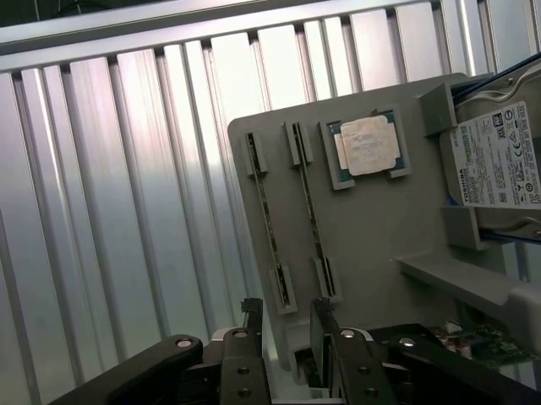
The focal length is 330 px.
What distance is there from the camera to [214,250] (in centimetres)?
28.0

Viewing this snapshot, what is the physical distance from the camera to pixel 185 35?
27.5cm

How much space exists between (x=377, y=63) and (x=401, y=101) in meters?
0.039

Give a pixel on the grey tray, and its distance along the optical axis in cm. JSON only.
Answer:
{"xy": [380, 228], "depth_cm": 27.6}

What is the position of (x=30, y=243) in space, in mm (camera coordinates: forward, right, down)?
(276, -200, 31)

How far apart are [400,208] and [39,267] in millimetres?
306

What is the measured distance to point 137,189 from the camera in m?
0.278

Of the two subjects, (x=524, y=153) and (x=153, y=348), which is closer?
(x=153, y=348)

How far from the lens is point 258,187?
0.872 ft

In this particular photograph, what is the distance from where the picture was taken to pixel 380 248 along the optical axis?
27.6 centimetres

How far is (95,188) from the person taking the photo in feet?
0.907

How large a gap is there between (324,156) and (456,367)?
0.203 metres

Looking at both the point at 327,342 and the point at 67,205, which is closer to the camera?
the point at 327,342

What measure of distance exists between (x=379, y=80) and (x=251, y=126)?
11.5 centimetres

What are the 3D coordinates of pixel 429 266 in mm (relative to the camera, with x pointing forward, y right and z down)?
(247, 119, 44)

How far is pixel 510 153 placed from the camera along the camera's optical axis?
0.197 m

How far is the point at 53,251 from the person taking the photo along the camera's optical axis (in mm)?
277

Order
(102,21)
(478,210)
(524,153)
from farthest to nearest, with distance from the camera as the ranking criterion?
(102,21) > (478,210) > (524,153)
